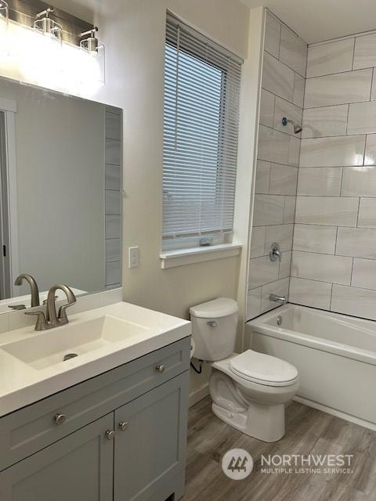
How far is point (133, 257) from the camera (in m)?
2.100
